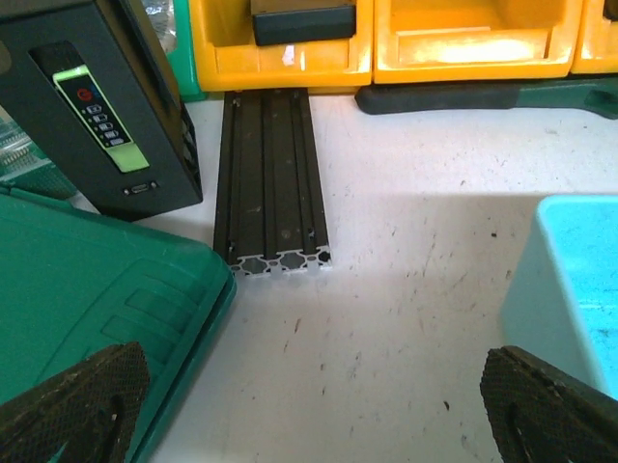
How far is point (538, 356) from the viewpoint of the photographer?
13.1 cm

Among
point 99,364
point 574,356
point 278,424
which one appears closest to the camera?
point 99,364

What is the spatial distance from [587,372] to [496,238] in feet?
0.36

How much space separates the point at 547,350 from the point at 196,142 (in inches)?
9.65

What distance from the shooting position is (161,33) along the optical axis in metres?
0.26

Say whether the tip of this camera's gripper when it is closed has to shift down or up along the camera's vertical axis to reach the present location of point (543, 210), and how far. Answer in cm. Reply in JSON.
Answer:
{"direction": "up", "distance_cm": 4.2}

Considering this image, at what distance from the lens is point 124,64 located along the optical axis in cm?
16.1

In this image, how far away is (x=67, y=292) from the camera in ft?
0.50

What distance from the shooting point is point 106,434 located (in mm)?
82

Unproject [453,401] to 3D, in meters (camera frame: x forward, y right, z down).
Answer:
(0.158, 0.058, 0.070)

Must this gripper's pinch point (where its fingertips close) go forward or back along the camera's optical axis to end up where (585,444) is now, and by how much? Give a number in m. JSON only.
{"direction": "back", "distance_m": 0.031}

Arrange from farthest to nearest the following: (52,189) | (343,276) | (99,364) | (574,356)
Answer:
(52,189), (343,276), (574,356), (99,364)

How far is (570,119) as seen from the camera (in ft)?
0.79

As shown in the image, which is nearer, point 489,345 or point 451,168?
point 489,345

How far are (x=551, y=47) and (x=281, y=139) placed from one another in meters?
0.17

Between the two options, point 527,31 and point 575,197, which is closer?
point 575,197

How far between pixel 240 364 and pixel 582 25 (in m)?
0.27

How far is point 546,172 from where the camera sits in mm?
221

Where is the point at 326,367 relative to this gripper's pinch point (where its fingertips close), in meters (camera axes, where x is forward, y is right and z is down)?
(0.076, 0.005, 0.027)

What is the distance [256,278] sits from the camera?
20.2 centimetres

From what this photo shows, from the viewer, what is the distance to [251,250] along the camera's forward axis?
19.0 centimetres

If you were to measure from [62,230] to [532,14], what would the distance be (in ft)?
1.02

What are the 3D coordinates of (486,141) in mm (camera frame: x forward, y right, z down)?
(240, 110, -61)

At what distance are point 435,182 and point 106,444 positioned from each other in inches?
7.94

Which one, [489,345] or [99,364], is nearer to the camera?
[99,364]

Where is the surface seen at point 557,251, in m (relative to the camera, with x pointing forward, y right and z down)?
(0.117, 0.076, 0.005)

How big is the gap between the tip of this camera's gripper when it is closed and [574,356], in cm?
7.3
